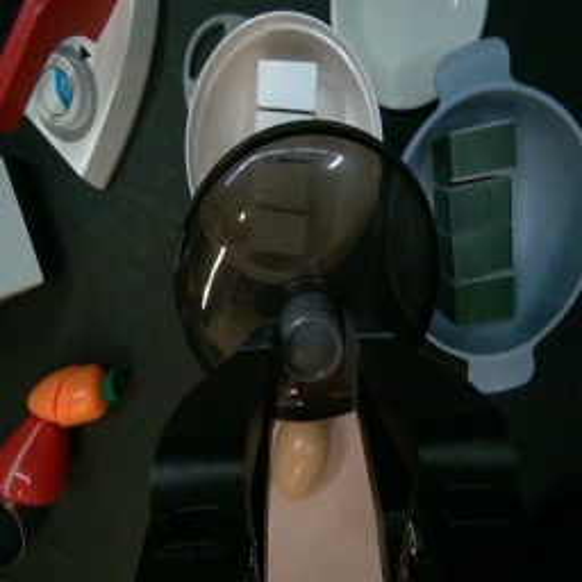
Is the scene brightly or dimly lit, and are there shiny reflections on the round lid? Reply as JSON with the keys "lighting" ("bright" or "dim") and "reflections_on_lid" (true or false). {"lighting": "dim", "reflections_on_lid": true}
Find the distance between the white plate near [419, 35] and the camera. (in cm) No need to be exact. Tell me briefly. Roughly 24 centimeters.
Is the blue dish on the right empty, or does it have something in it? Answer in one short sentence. It has a row of green blocks in it.
Tell me which of the white pot near [269, 87] and the carrot near [69, 392] sits nearer to the lens. Tell me briefly. The white pot sits closer.
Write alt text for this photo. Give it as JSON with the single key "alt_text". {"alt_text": "A black gripper holds a dark see-through lid by its knob over an off-white pot, with other dishes and toys on a dark surface."}
